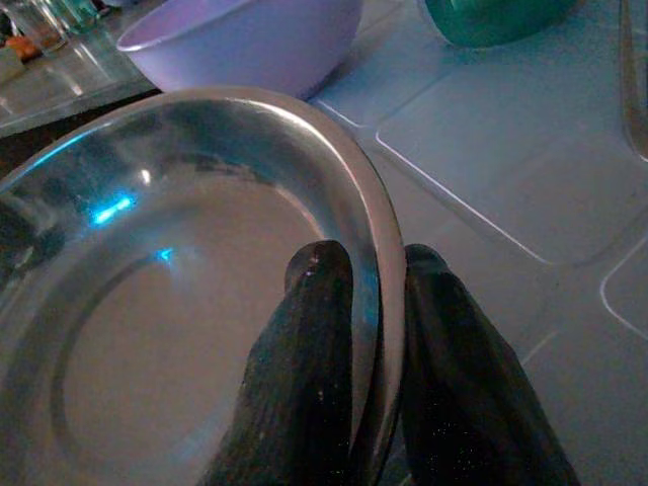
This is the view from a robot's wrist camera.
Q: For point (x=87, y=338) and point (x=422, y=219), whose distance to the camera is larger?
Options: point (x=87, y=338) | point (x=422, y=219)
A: point (x=87, y=338)
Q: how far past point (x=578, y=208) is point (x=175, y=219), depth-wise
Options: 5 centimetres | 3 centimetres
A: 5 centimetres
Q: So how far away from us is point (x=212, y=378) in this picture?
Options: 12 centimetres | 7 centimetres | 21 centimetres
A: 12 centimetres
